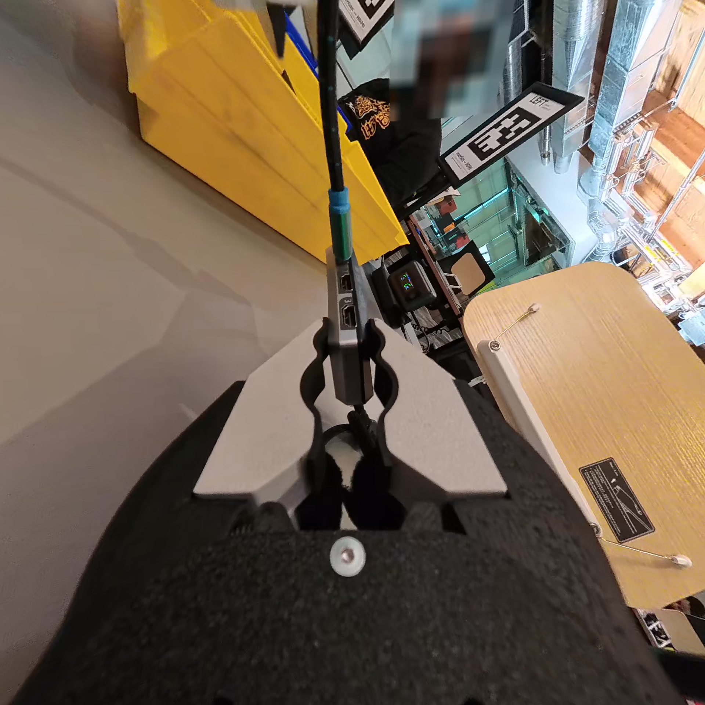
The estimated distance from the grey HDMI switch at column 349, row 354 to the spot at pixel column 289, row 219 is 9 inches.
The estimated distance from the spot at pixel column 274, row 333 to the spot at pixel column 617, row 102 is 181 inches.
The estimated distance from the spot at pixel column 682, row 632 to the spot at pixel column 106, row 360 is 193 inches.
The estimated distance from the spot at pixel column 79, row 478 to the spot at pixel column 274, row 180 is 10 inches.
The grey HDMI switch at column 349, row 354 has a depth from the camera of 5 inches.
From the viewpoint of this photo, the spot at pixel column 79, row 478 is 4 inches away.
The picture puts the spot at pixel column 289, row 219 at a depth of 12 inches.
When the spot at pixel column 274, row 333 and the spot at pixel column 617, row 102 are compared by camera distance, the farther is the spot at pixel column 617, row 102.
